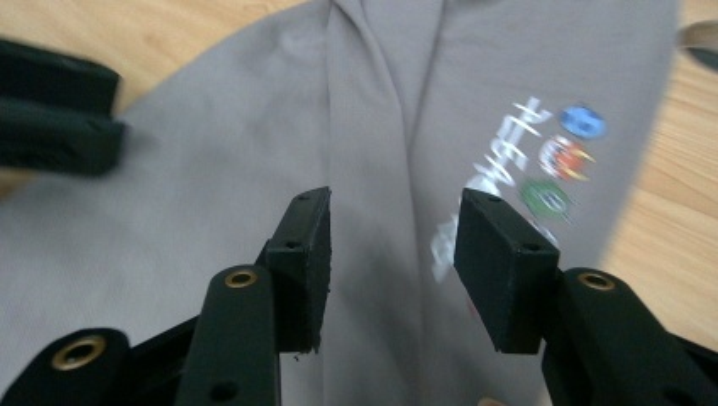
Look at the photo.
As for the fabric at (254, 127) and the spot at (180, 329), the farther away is the fabric at (254, 127).
